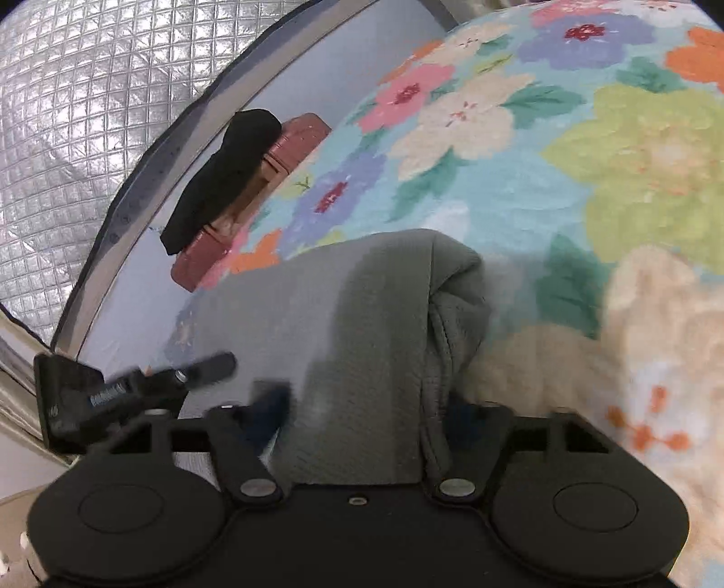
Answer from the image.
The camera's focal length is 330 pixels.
Input: What depth does the camera see the surface at [354, 572] at? In mm, please. Reply in plain English.
Output: Around 38 mm.
Input: Is a black cloth in the frame? (Y/N)
Output: Y.
Input: What depth does the camera see the surface at [244, 217] at? In mm, please. Reply in plain English.
Output: The surface at [244, 217] sits about 611 mm away.
